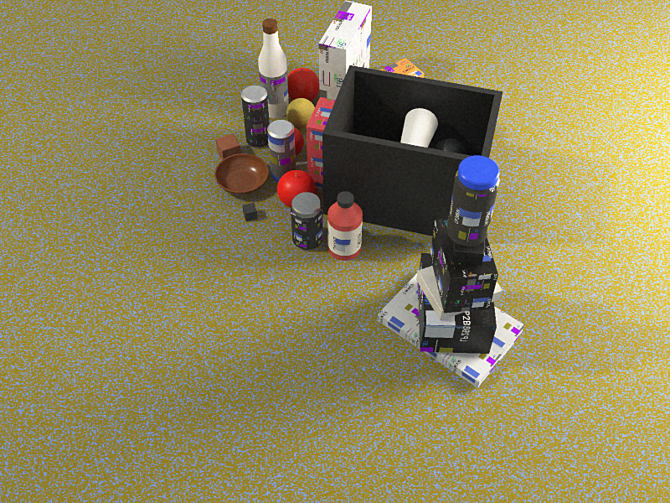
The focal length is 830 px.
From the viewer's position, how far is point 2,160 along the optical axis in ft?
5.792

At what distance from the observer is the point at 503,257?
1.606 m

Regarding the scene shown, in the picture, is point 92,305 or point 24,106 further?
point 24,106

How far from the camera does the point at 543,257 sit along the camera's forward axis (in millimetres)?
1606

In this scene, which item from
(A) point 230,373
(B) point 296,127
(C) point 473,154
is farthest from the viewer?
(B) point 296,127

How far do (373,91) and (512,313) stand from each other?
50.8cm

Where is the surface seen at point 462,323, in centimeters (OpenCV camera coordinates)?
(21.3, 11.9, 138.4)

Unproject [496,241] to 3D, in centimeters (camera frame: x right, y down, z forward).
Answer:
(31.6, -1.9, 163.1)

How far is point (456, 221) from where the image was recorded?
4.114 ft

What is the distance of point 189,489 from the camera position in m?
1.313

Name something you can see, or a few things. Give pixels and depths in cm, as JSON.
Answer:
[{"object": "can", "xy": [255, 115], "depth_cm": 171.5}, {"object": "cube", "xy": [249, 212], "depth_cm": 164.4}]

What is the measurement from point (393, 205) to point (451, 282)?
340 mm

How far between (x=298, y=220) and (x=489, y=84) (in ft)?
2.157

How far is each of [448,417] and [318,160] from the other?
57.2 cm

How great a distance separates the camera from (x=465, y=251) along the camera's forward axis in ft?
4.215

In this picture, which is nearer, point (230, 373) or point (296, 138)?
point (230, 373)

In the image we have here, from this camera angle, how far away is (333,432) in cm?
137.4

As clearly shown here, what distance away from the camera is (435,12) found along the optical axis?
2096mm
